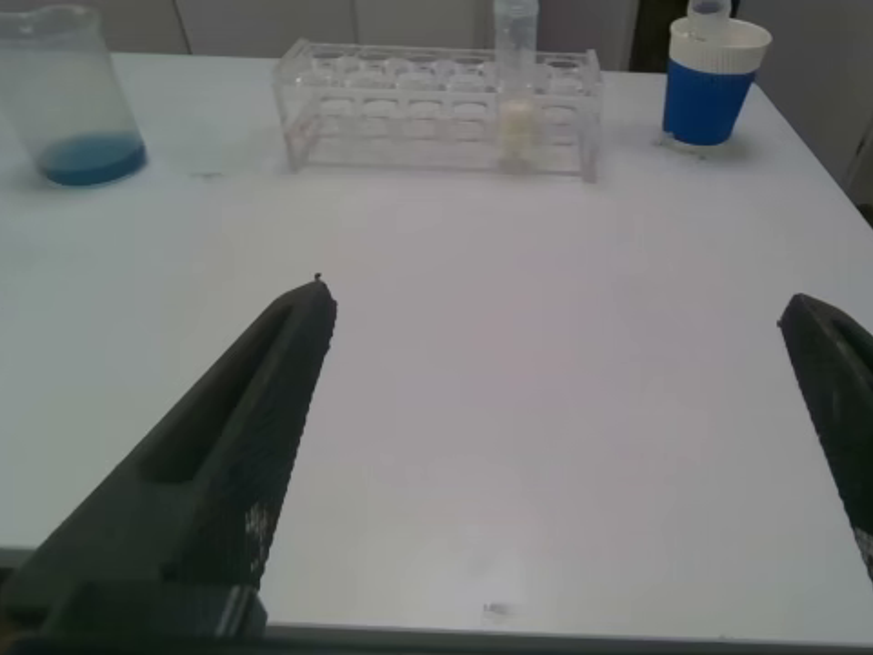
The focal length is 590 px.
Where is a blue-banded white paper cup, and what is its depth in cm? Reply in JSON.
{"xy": [713, 66], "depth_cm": 44.7}
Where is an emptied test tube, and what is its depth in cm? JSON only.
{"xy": [522, 79], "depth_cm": 43.4}
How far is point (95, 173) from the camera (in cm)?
42.9
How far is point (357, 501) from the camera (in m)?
0.250
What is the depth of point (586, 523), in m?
0.245
